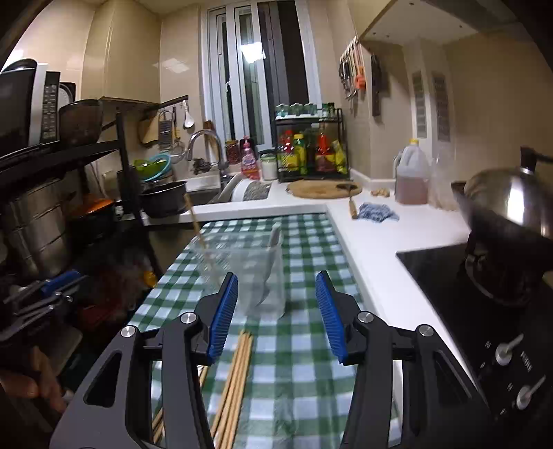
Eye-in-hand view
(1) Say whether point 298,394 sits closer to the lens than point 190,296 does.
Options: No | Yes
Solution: Yes
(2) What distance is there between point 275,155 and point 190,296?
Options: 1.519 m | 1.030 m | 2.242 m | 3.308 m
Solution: 1.030 m
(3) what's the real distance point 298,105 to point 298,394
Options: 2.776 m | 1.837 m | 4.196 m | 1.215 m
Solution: 1.215 m
